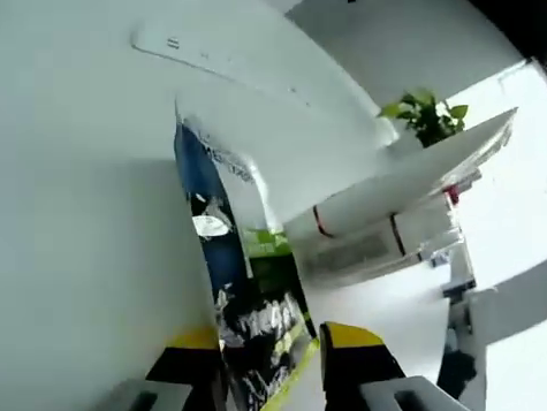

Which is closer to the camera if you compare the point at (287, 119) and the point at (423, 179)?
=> The point at (423, 179), it seems.
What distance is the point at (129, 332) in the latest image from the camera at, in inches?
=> 3.4 in, roughly.
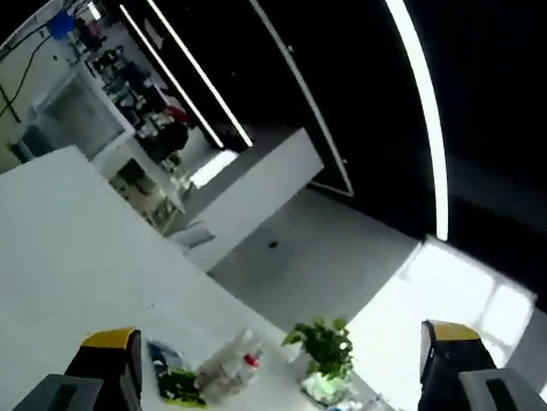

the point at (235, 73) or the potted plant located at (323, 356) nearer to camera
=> The closer one is the potted plant located at (323, 356).
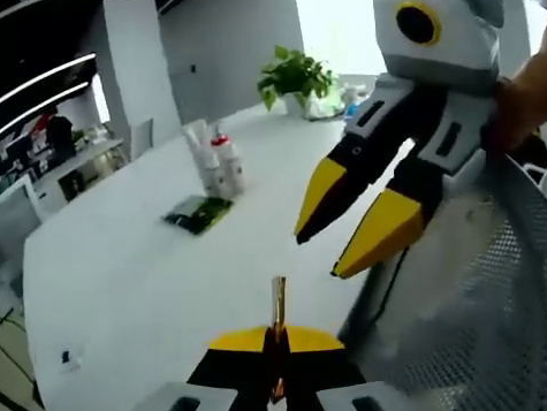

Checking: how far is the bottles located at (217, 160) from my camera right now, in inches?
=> The depth is 20.0 in.
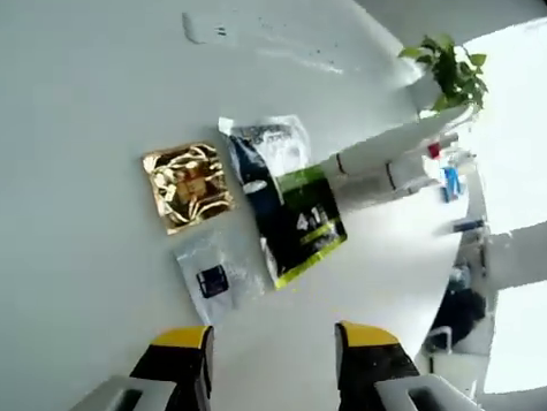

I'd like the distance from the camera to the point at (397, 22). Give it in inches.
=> 63.0 in.
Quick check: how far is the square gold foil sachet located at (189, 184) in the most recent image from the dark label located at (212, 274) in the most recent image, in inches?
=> Around 2.7 in, point to point.
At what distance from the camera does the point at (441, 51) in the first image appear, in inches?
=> Roughly 64.8 in from the viewpoint.
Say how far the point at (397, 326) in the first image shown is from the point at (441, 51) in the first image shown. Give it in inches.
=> They're about 105.0 in apart.
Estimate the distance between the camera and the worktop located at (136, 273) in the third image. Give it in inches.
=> Roughly 15.1 in.
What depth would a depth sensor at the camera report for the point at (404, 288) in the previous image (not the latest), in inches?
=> Approximately 10.7 in.
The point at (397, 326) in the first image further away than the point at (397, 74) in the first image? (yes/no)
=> No.
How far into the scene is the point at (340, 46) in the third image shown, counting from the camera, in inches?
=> 80.7 in or so.
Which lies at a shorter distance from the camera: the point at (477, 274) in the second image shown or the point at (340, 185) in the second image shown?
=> Pretty sure it's the point at (477, 274) in the second image shown.
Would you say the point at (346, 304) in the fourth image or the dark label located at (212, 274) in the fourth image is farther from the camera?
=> The point at (346, 304) in the fourth image, by depth.
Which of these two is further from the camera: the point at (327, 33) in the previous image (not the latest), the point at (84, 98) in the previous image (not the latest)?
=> The point at (84, 98) in the previous image (not the latest), I'd say.
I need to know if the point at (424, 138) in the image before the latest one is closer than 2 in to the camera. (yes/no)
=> No.
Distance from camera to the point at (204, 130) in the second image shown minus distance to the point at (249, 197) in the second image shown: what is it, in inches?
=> The point at (204, 130) in the second image shown sits 109.2 in further back.
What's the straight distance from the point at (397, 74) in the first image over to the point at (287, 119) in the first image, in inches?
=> Around 95.5 in, point to point.
